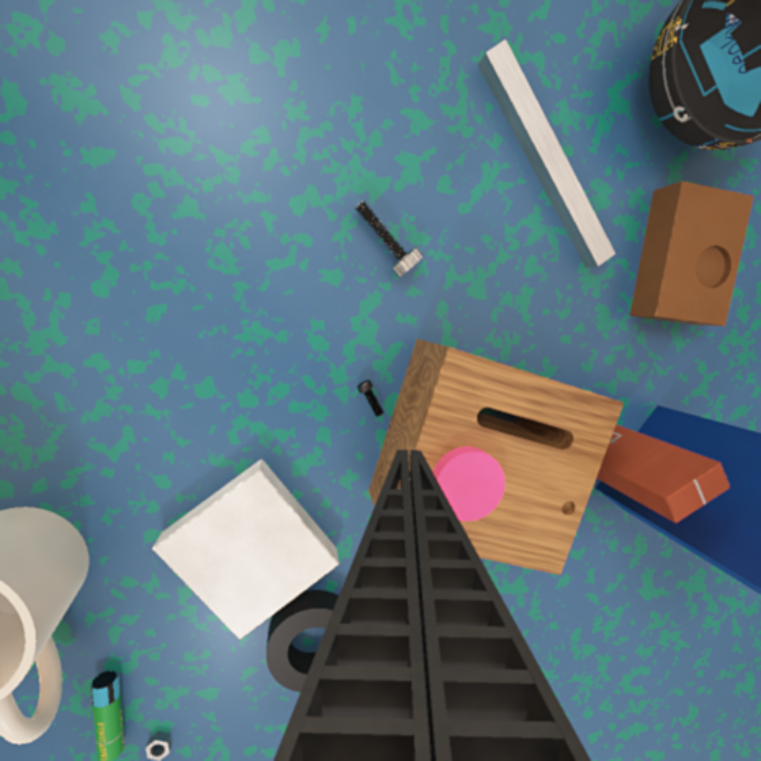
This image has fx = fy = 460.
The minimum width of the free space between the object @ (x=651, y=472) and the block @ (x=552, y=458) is 0.4 in.
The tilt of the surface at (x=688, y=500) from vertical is 90°.
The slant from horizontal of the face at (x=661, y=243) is 90°.
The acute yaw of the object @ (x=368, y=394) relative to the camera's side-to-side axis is 62°.
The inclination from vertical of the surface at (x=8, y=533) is 4°.
